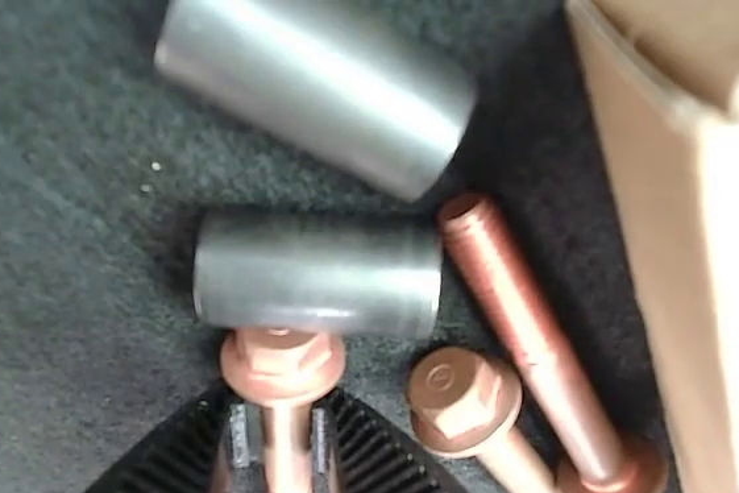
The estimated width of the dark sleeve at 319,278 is 0.8 inches.
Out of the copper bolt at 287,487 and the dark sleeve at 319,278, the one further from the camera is the copper bolt.
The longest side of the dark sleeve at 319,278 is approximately 1.5 inches.
